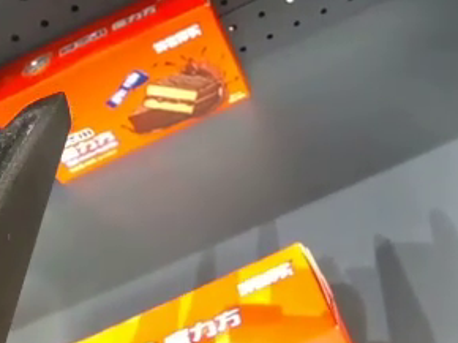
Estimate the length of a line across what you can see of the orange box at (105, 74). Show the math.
Real size ≈ 10.7 cm
Endpoints: (84, 29), (140, 146)
Size in pixels = √((140 − 84)² + (146 − 29)²) = 130 px
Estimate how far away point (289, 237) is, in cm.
34.0
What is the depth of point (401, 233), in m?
0.317
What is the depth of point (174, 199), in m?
0.393
